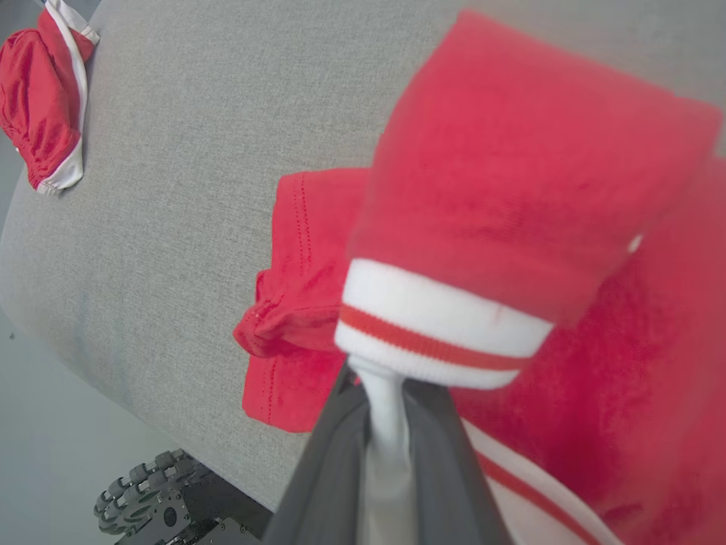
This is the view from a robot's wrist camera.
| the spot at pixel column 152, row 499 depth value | 52.5 cm |
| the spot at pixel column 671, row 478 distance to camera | 11.9 cm |
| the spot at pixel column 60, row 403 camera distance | 101.2 cm |
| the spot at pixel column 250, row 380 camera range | 20.7 cm |
